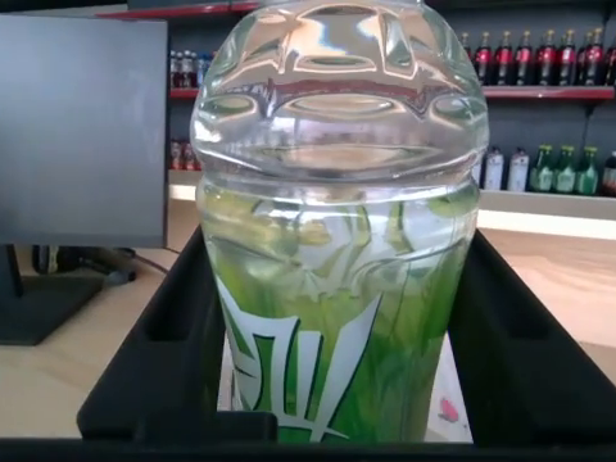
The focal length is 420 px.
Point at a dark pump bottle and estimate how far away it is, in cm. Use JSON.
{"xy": [548, 62], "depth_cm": 154.9}
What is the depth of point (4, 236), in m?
0.545
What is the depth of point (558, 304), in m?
0.526
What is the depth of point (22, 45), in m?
0.531
